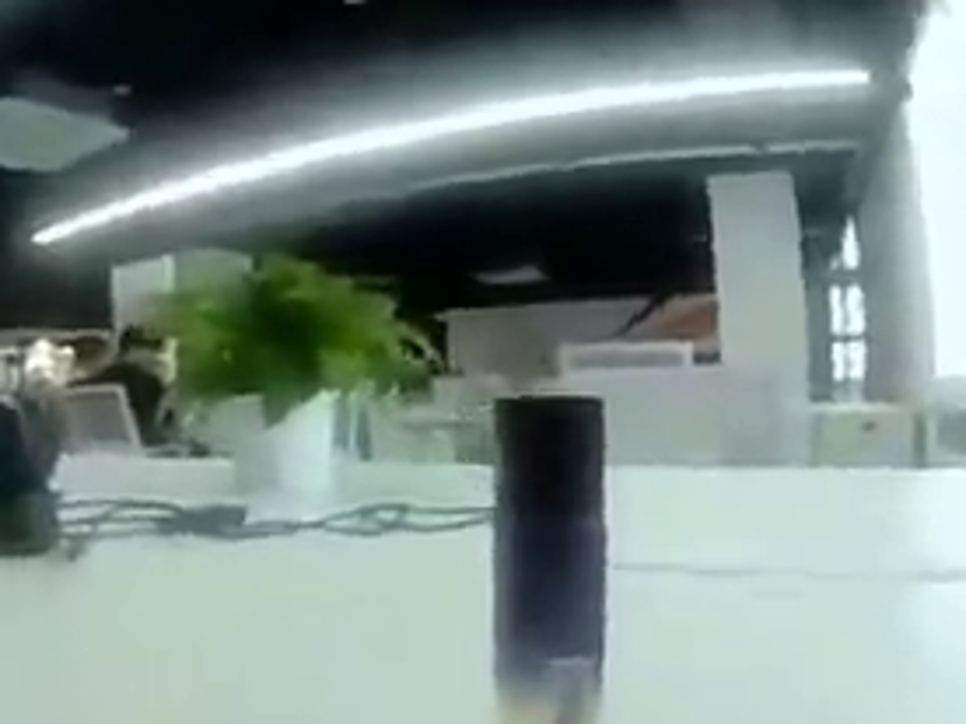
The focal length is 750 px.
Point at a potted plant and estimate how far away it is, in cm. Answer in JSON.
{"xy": [274, 341], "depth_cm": 90.9}
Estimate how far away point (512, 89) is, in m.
3.778
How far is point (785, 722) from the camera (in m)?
0.236
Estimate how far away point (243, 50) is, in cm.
324.8
